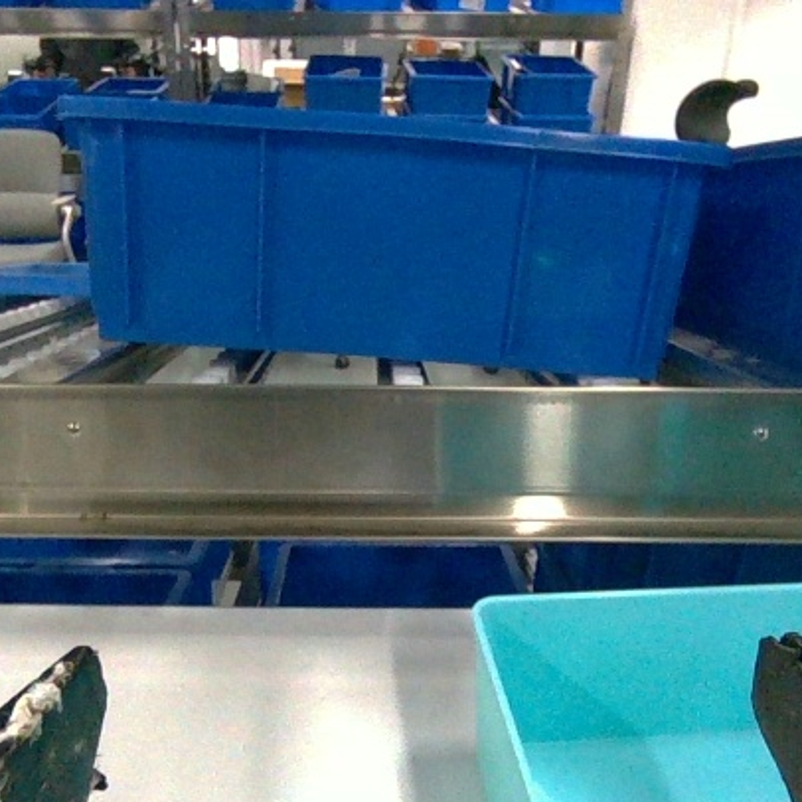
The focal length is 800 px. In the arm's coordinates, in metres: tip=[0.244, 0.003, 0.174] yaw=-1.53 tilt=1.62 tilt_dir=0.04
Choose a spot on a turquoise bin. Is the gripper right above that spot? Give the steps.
Turquoise bin: at (627, 751)
Going straight down, the gripper lands: below the image
Gap right in the image ~ 0.144 m
Gap up in the image ~ 0.244 m
Image right, in the arm's axes = (cos(yaw), sin(yaw)) = (cos(-1.53), sin(-1.53)) = (0.041, -0.999)
Image up, in the arm's axes = (-sin(yaw), cos(yaw)) = (0.999, 0.041)
Move = gap right * image right + gap up * image up = 0.144 * (0.041, -0.999) + 0.244 * (0.999, 0.041) = (0.250, -0.134) m
Target = tip + move = (0.244, 0.003) + (0.250, -0.134) = (0.494, -0.131) m
Distance to move = sqrt(0.250**2 + (-0.134)**2) = 0.284 m
Lined up (within 0.02 m)? 0.284 >= 0.02, so no
